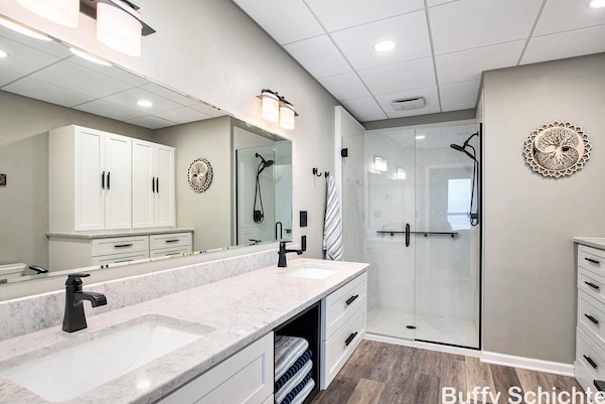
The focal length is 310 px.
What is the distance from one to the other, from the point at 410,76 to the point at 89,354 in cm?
284

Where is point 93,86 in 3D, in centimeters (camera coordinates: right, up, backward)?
(-76, 42, -114)

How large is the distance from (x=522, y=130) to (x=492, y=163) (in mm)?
331

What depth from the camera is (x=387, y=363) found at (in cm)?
248

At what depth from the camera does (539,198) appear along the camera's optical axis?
7.88 feet

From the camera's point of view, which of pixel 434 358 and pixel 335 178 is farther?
pixel 335 178

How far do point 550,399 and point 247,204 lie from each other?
2351 millimetres

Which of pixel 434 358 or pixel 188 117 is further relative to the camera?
pixel 434 358

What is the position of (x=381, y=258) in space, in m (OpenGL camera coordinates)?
(0.94, -0.68, -3.69)

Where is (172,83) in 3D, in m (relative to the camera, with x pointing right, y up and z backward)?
(-0.59, 0.54, -1.43)

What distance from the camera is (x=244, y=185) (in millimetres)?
1888

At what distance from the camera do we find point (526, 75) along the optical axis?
8.08 ft

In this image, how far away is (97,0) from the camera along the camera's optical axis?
108 centimetres

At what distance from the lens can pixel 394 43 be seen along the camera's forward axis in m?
2.17

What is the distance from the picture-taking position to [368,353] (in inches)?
105

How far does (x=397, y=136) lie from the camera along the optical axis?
3579 millimetres

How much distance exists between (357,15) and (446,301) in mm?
2919

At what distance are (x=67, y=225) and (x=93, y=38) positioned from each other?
0.67 m

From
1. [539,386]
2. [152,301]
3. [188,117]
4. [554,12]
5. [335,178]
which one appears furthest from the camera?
[335,178]

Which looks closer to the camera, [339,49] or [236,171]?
[236,171]

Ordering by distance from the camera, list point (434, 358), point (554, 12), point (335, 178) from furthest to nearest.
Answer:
point (335, 178), point (434, 358), point (554, 12)

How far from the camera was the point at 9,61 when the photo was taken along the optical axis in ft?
3.06

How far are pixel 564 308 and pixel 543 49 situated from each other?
76.4 inches
